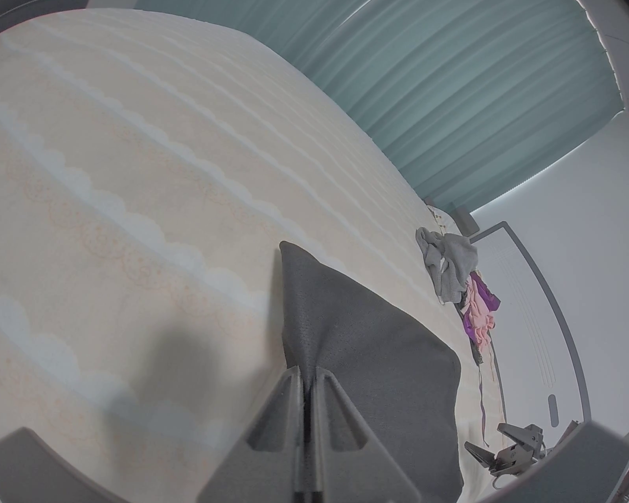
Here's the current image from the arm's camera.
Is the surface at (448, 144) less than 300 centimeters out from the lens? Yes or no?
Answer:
Yes
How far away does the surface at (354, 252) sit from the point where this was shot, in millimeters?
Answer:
Around 234 millimeters
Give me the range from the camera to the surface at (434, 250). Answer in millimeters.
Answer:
Around 479 millimeters
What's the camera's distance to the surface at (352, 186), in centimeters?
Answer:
Around 34.4 centimeters
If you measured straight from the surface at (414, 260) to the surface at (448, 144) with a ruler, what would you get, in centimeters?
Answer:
Around 137.5 centimeters
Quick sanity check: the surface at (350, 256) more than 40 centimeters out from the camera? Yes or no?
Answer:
No
